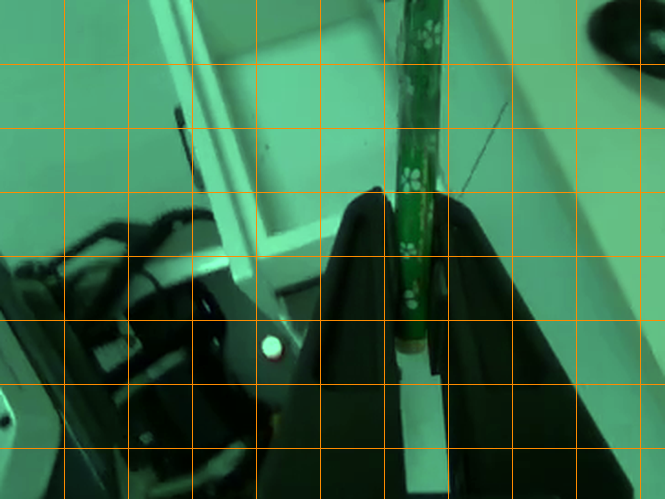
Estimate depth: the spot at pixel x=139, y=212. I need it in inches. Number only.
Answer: 42.2
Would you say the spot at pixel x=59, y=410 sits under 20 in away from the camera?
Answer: Yes.
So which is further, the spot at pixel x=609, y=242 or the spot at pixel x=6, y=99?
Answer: spot at pixel x=6, y=99
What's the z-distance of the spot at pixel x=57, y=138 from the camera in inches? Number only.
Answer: 44.2
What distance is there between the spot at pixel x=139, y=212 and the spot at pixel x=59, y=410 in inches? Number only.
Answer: 30.8
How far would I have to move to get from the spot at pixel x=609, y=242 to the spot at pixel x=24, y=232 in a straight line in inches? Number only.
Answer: 42.1
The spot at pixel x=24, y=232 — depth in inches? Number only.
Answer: 42.8
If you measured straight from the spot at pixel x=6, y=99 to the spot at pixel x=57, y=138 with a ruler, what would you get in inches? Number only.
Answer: 5.6
